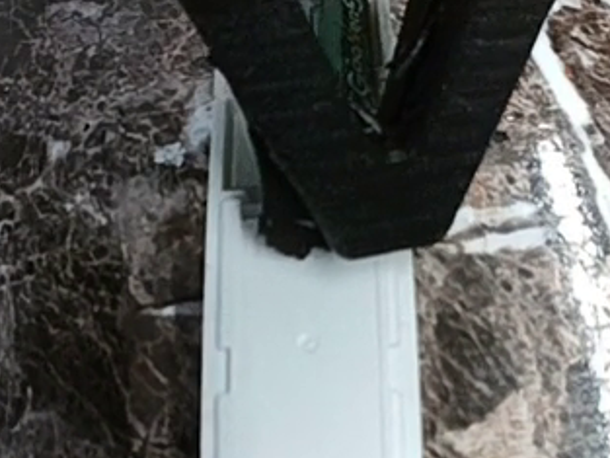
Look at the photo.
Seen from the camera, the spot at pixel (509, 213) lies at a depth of 4.5 inches.
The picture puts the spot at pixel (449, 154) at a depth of 3.1 inches.
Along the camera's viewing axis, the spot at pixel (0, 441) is 4.3 inches out.
